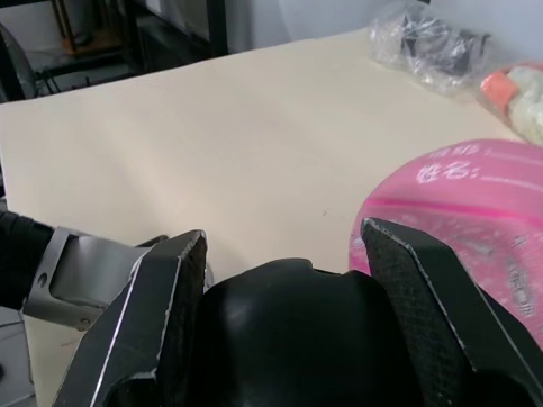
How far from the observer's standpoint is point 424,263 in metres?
0.075

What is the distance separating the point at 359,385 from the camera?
0.070m

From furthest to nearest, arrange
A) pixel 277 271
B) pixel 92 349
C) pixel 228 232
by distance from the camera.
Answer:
pixel 228 232
pixel 277 271
pixel 92 349

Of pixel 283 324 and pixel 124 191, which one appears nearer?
pixel 283 324

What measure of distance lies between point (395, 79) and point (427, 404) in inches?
29.59

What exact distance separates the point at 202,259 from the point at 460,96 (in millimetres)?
695

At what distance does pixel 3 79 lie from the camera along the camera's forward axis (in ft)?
4.403

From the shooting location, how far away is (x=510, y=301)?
0.237 metres

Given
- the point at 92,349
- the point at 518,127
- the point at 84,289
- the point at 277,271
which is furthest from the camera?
the point at 518,127

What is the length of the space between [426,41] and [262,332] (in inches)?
30.16

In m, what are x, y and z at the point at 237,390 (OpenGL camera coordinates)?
(-0.005, -0.030, -0.069)

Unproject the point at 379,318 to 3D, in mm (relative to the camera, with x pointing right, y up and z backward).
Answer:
(20, -21, -82)

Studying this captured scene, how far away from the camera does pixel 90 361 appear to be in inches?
2.31

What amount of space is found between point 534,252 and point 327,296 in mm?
198

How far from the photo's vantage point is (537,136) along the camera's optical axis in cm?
56.4

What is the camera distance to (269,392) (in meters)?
0.068

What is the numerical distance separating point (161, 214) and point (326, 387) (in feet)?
1.438

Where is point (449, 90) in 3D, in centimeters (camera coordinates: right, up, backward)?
(27.3, 17.5, -69.9)

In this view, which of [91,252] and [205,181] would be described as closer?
[91,252]

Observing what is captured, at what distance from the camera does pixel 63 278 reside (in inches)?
10.77

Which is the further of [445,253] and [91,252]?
[91,252]

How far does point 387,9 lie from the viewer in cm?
80.8

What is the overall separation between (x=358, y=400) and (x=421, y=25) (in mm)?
782
